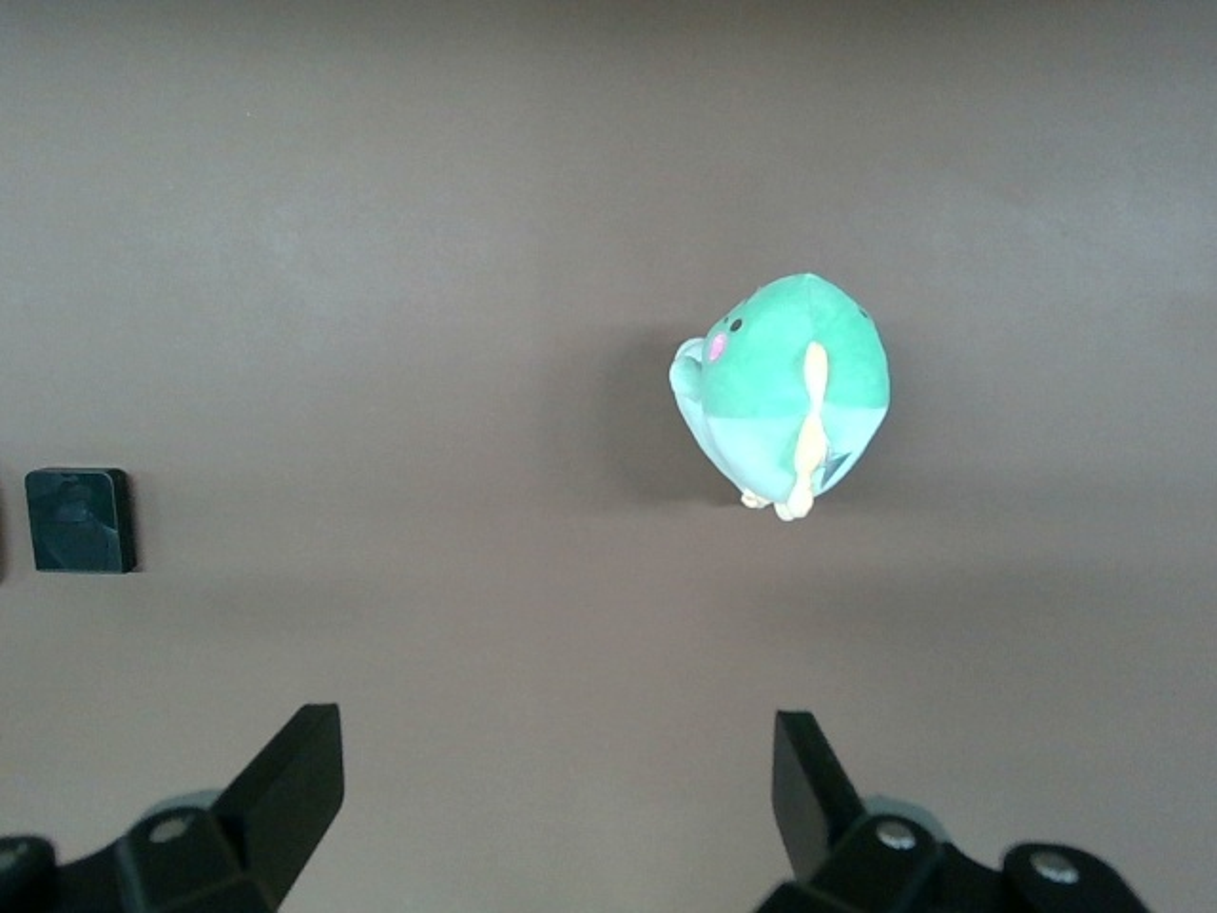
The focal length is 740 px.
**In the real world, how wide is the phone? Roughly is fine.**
8 centimetres

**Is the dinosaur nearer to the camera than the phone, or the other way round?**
the dinosaur

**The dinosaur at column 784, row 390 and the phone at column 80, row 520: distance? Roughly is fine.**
55 centimetres

